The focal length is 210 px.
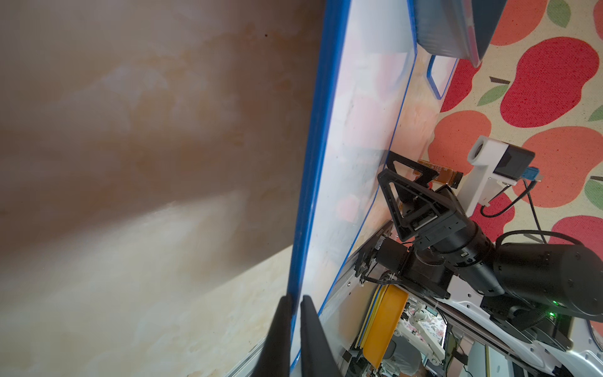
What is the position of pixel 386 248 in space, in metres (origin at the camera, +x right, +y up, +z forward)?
(0.199, -0.134, 0.478)

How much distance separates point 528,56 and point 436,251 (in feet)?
1.928

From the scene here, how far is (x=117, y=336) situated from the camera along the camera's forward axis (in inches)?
4.15

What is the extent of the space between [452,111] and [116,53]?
0.775m

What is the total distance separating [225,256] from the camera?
0.143 m

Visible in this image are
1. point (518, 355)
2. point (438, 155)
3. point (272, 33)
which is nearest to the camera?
point (272, 33)

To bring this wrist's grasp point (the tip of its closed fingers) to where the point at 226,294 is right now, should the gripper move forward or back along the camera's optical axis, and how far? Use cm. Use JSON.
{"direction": "forward", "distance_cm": 6.3}

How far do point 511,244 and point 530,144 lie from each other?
471 millimetres

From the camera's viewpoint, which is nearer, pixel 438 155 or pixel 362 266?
pixel 362 266

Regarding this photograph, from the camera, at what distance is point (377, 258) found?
0.487m

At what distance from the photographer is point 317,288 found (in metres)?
0.174

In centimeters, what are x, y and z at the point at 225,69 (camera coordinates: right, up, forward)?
(-3.4, 5.0, 9.9)

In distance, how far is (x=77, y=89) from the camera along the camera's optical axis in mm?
67

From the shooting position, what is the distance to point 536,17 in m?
0.497

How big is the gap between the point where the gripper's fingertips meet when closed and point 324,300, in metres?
0.143

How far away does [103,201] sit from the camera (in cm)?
8.2

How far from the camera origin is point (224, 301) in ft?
0.519

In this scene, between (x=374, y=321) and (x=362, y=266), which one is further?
(x=374, y=321)

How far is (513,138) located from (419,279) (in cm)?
45.0

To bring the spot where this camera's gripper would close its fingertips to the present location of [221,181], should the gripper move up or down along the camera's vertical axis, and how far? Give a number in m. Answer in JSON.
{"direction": "up", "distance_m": 0.052}

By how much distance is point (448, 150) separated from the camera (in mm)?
644

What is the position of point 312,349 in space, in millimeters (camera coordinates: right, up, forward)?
(4, -47, 64)

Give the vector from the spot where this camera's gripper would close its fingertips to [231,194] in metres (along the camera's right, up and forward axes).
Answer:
(-0.041, 0.045, 0.033)

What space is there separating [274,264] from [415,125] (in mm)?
379

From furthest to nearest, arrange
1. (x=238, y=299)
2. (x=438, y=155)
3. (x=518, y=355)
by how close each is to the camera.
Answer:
(x=438, y=155), (x=518, y=355), (x=238, y=299)

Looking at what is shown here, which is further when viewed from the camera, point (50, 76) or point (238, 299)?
point (238, 299)
